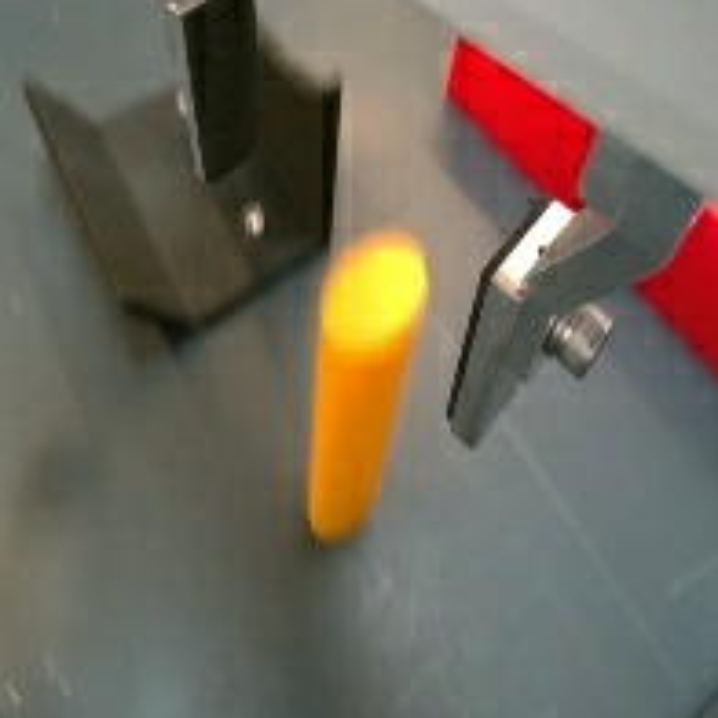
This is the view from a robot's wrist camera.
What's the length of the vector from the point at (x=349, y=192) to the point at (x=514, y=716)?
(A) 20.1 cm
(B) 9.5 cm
A
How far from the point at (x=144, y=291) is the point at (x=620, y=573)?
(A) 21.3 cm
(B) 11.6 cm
A
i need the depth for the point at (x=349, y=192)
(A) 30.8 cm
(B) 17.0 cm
A
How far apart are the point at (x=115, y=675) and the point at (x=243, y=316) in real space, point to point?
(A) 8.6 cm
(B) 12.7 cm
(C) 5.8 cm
B
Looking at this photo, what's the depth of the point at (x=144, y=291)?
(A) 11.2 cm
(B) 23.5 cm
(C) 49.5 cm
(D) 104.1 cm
B
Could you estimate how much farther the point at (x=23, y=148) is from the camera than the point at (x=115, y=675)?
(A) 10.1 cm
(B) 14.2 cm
A
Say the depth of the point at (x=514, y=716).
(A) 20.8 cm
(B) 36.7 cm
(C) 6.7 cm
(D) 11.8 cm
A
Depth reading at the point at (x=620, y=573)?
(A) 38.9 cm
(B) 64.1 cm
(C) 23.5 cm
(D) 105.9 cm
C
